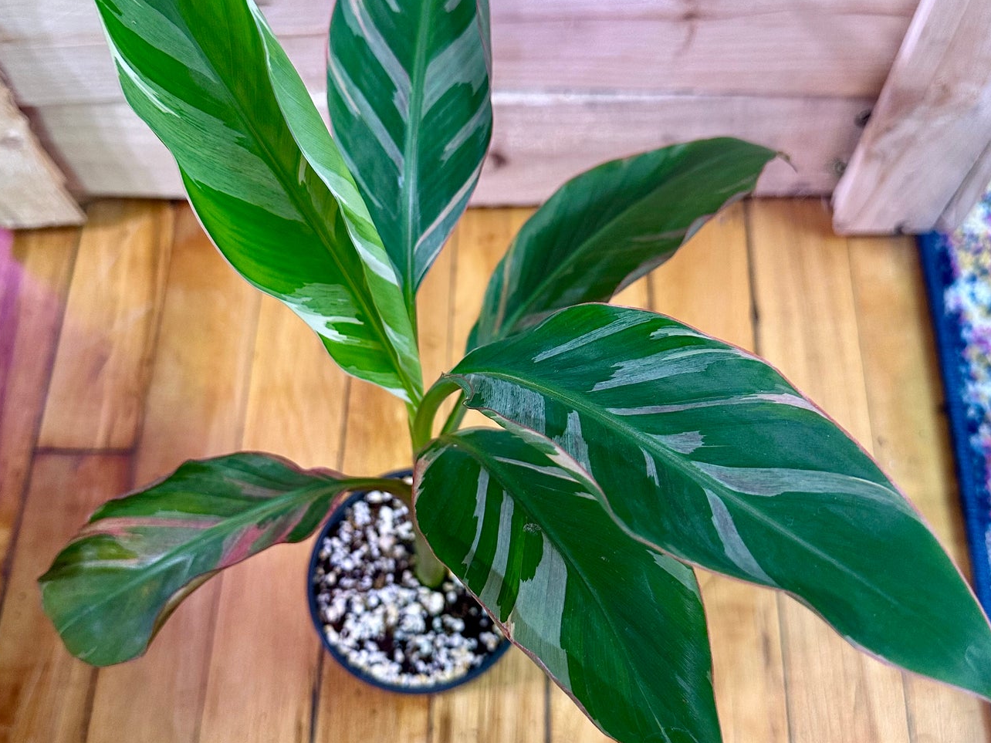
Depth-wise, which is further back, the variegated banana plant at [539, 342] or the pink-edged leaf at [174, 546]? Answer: pink-edged leaf
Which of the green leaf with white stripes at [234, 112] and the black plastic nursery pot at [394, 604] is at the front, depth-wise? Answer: green leaf with white stripes
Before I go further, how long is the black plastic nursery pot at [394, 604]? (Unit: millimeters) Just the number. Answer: 121
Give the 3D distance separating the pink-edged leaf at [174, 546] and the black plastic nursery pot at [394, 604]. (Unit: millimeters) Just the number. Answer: 195
